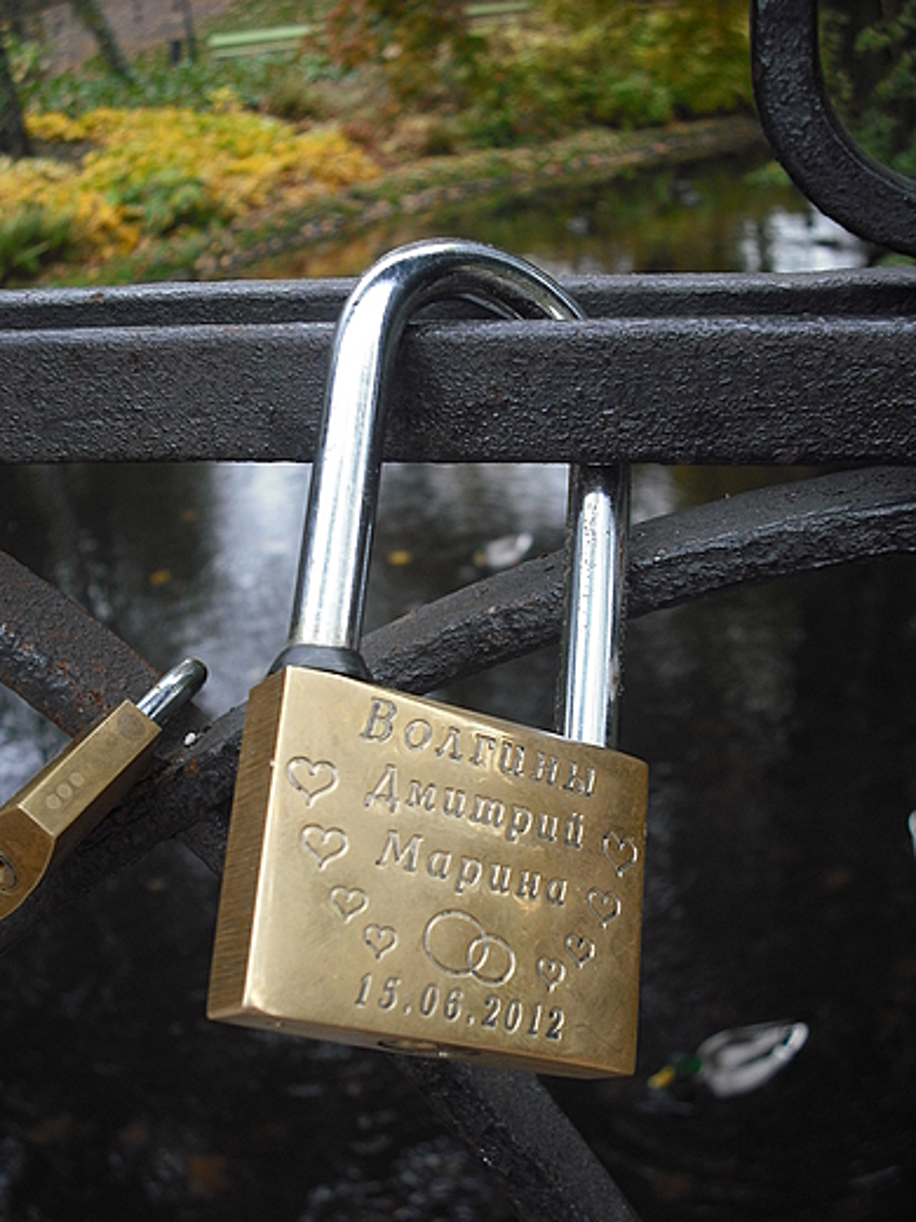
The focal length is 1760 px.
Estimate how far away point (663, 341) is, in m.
0.300
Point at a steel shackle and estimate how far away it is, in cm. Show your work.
Pixel: (362, 475)
Edges: (376, 264), (564, 734)
Span in pixels = √((564 − 376)² + (734 − 264)²) = 506 px
Actual span ≈ 8.1 cm
Distance from the camera = focal length × actual span ÷ span in pixels = 1760 × 8.1 ÷ 506 = 28.2 cm
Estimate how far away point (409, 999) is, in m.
0.244
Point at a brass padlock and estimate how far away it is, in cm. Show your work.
Pixel: (428, 790)
Edges: (407, 247), (442, 1051)
Span in pixels = √((442 − 407)² + (1051 − 247)²) = 805 px
Actual span ≈ 11.5 cm
Distance from the camera = focal length × actual span ÷ span in pixels = 1760 × 11.5 ÷ 805 = 25.1 cm
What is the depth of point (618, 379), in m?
0.303
